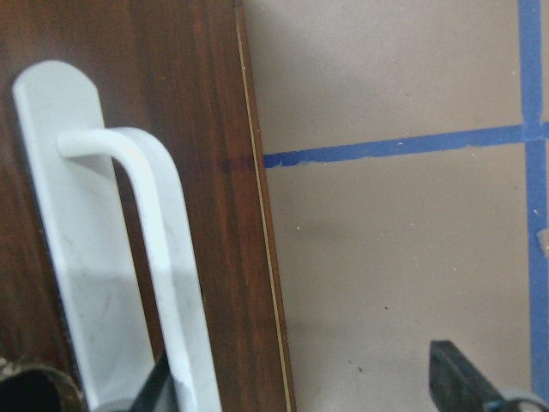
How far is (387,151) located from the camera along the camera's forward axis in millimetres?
243

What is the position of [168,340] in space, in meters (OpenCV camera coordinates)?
(-0.032, 0.039, 0.118)

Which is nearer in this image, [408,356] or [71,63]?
[71,63]

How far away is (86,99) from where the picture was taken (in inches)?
4.97

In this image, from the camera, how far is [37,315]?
0.367 feet

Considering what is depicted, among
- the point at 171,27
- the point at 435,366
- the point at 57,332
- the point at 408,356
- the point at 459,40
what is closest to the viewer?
the point at 57,332

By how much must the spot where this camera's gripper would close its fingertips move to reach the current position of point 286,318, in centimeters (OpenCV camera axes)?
(-0.5, 2.3, 13.1)

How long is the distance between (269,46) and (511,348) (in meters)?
0.240

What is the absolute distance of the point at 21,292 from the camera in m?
0.108

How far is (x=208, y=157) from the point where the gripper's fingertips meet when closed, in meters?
0.106

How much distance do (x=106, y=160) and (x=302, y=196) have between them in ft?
0.510

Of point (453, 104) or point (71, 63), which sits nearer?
point (71, 63)

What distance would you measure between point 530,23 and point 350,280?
177 mm

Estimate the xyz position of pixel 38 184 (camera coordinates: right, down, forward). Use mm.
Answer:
(-67, -6, 113)

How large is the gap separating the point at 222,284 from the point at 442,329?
14.4 cm

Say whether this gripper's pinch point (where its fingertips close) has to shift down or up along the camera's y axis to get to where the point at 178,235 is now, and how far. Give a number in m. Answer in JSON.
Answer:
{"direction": "up", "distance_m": 0.049}

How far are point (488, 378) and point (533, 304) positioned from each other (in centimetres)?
5.6

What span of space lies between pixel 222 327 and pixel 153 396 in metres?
0.100

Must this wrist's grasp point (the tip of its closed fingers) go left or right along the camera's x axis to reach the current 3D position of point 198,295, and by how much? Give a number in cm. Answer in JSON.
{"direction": "left", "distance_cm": 3.7}

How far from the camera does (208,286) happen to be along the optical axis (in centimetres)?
20.1

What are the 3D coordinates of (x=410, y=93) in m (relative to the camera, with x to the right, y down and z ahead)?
(0.079, -0.066, 0.232)

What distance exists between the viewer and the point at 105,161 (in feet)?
0.432

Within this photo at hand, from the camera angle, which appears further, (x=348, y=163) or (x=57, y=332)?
(x=348, y=163)

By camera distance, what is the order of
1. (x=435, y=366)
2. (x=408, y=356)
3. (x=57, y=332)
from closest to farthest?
(x=57, y=332), (x=435, y=366), (x=408, y=356)

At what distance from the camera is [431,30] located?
8.73 inches

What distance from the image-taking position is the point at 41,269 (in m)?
0.114

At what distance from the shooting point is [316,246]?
272mm
